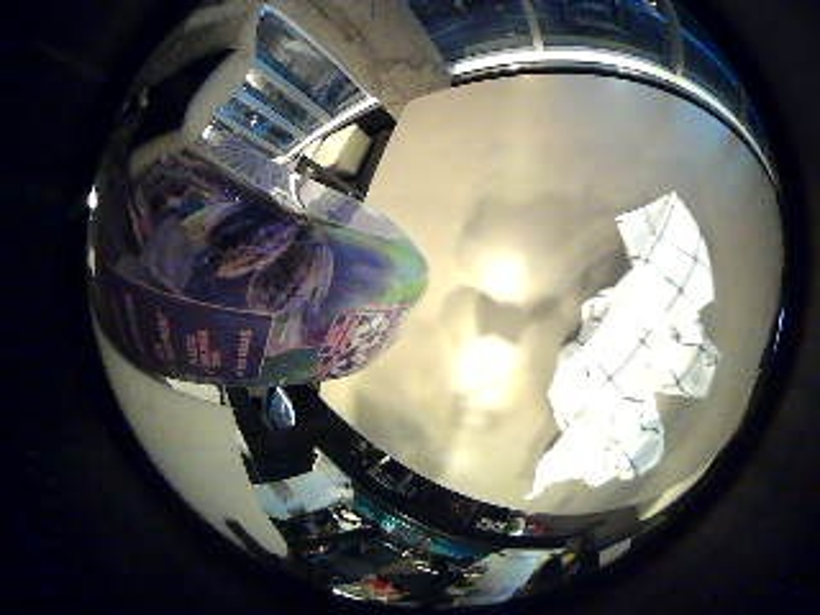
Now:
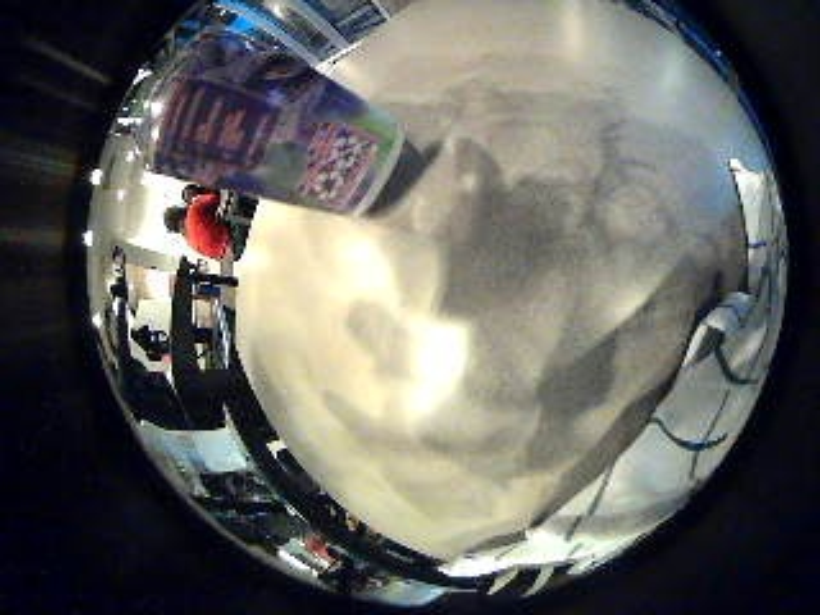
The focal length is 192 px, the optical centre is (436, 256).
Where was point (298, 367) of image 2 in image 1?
[418, 377]
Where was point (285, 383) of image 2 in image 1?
[405, 394]
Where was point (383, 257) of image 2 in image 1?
[463, 311]
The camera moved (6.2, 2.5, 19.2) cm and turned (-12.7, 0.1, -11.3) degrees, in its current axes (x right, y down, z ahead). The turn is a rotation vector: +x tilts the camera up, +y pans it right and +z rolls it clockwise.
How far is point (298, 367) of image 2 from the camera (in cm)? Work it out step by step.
In image 1: (418, 377)
Lens distortion: too large to triangulate
Depth ≈ 13.3 cm
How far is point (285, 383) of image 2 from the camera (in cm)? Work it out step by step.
In image 1: (405, 394)
Lens distortion: too large to triangulate
Depth ≈ 14.2 cm
